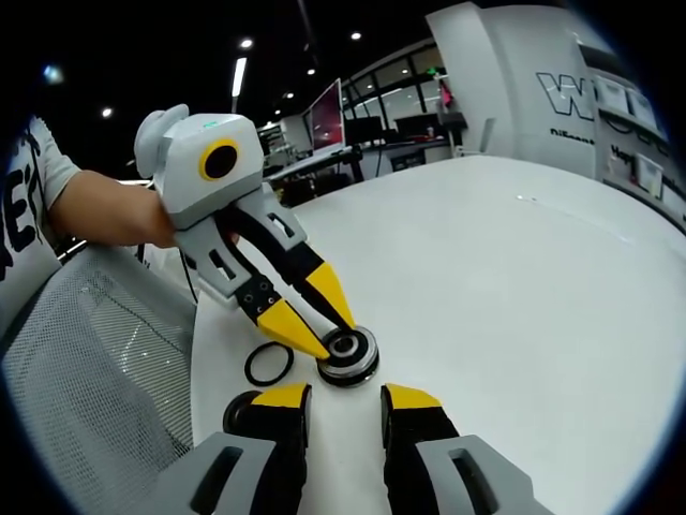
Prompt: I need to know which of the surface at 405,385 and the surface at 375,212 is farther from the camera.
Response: The surface at 375,212

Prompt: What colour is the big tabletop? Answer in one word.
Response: White

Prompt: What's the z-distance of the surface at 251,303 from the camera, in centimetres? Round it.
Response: 12 cm

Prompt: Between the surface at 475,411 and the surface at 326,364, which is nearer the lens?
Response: The surface at 475,411

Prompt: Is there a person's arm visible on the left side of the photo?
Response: Yes, there is.

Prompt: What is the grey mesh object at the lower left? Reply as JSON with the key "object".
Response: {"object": "chair"}

